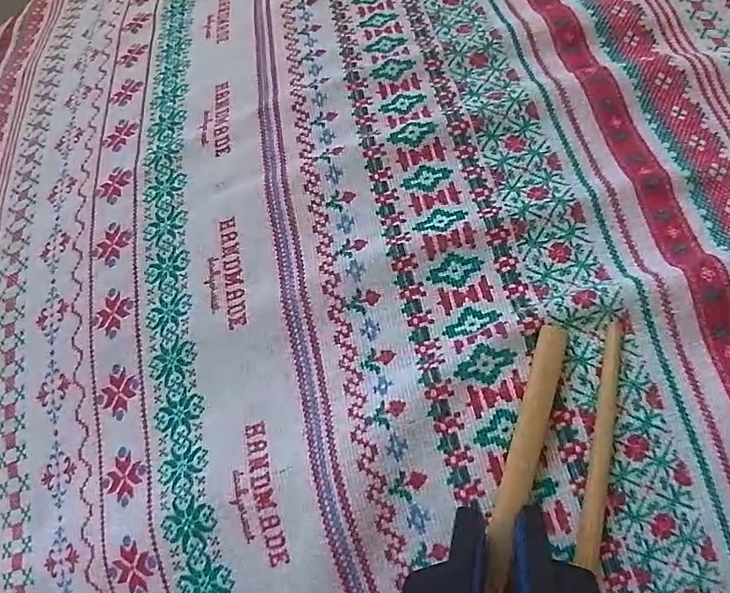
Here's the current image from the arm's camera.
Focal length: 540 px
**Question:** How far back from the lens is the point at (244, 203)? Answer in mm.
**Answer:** Around 182 millimeters.

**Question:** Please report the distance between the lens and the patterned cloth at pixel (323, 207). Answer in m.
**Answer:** Estimated at 0.176 meters.

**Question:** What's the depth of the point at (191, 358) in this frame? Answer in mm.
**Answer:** That's 163 millimeters.

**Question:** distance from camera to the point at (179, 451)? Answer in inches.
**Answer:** That's 6.0 inches.

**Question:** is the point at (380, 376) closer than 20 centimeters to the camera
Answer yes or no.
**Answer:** Yes.

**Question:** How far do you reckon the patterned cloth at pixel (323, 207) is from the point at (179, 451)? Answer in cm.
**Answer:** Best guess: 8.7 centimeters.

